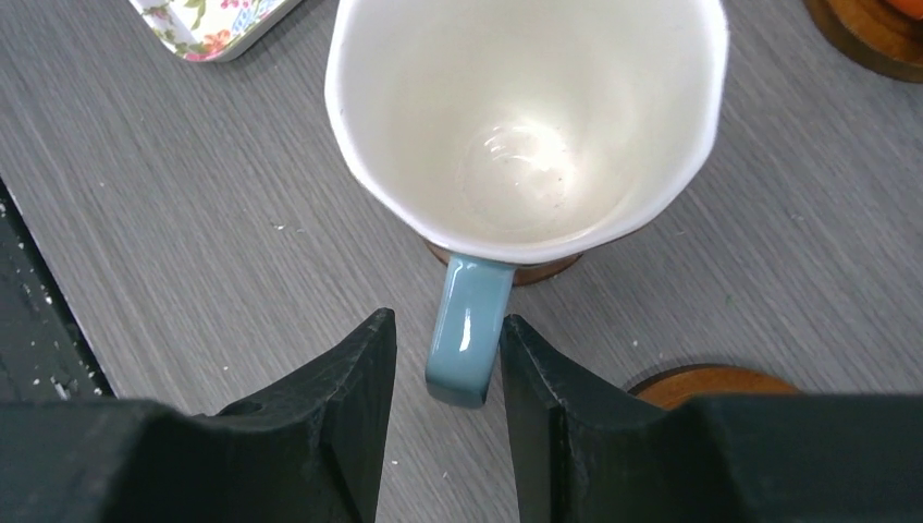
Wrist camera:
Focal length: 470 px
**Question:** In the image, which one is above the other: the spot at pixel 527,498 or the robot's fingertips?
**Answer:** The robot's fingertips

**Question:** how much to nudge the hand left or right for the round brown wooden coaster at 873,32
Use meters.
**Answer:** 0.169 right

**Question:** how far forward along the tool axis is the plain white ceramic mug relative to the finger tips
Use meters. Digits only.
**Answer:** 0.052

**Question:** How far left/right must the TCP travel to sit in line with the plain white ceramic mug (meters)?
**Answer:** 0.025 right

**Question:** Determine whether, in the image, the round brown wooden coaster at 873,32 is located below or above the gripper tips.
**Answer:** Above

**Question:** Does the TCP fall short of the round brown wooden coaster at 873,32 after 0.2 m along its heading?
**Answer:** No

